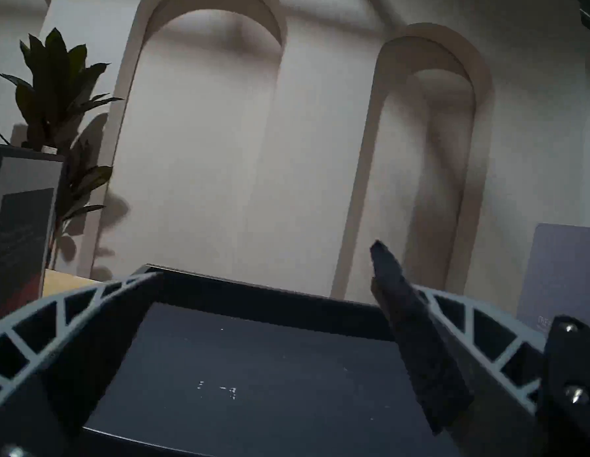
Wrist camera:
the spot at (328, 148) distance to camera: 163.1 cm
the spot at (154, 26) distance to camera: 156.9 cm
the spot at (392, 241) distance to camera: 195.8 cm
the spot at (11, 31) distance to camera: 138.8 cm
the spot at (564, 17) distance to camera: 185.5 cm
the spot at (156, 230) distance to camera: 170.2 cm
